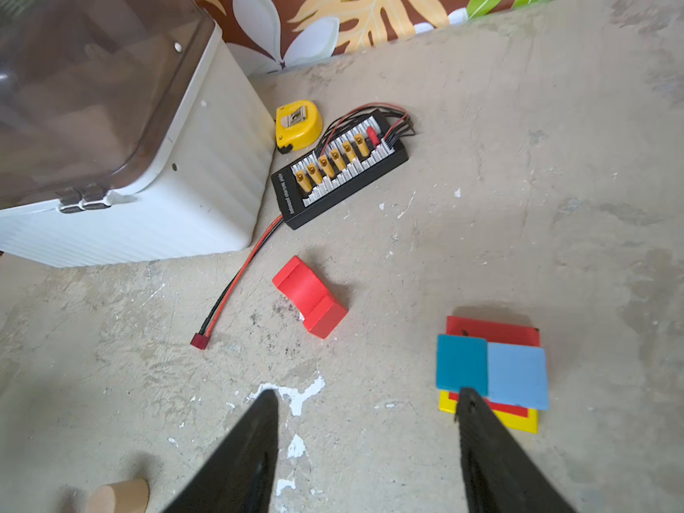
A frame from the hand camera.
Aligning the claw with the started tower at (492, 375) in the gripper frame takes 0.074 meters to the right and 0.069 meters down.
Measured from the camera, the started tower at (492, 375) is 0.185 meters away.
